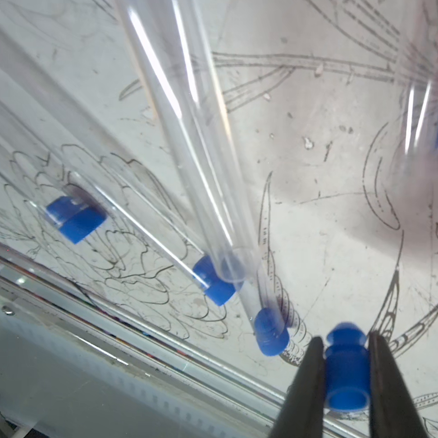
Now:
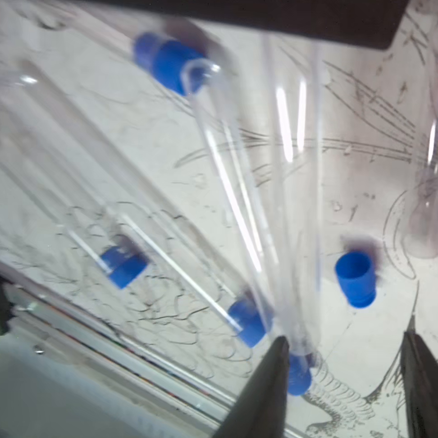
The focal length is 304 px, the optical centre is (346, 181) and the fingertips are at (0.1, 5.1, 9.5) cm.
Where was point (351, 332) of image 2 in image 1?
[329, 290]
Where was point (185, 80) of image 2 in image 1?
out of view
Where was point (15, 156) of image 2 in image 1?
out of view
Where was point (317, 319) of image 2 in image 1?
[292, 276]
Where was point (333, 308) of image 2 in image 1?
[310, 264]
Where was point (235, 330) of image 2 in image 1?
[202, 288]
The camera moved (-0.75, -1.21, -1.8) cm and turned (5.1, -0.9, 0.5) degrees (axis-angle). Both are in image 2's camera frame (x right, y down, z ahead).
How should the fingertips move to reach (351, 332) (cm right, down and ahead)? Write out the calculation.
Same point in image 1: (329, 290)
Lens distortion: small
With the camera's turn undone = (329, 290) rotated by (-5.1, 0.9, -0.5) degrees = (334, 322)
Shift in x = 334 - 351 = -17 px
Pixels from centre = 334 - 346 = -12 px
Depth = (focal length · move right - pixels from centre · move ahead) / shift = (304 · (-0.75) - (-12) · (-1.8)) / (-17) = (-228 - 21.6) / (-17) = -249.6 / (-17) = 14.7 cm
Right of the camera ≈ 0.2 cm
Down from the camera ≈ 6.8 cm
Offset = (right, down, depth) - fingertips = (0.2, 6.8, 14.7) - (0.1, 5.1, 9.5) = (0.1, 1.7, 5.2) cm
If I closed now, would that point be between the fingertips? no
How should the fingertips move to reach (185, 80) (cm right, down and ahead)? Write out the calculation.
Same point in image 1: out of view, so can't triangulate
Depth by eye ≈ 10.4 cm
Right of the camera ≈ -5.5 cm
Down from the camera ≈ -3.2 cm
Offset = (right, down, depth) - fingertips = (-5.5, -3.2, 10.4) - (0.1, 5.1, 9.5) = (-5.6, -8.3, 0.9) cm
If I closed now, would that point be between the fingertips? no
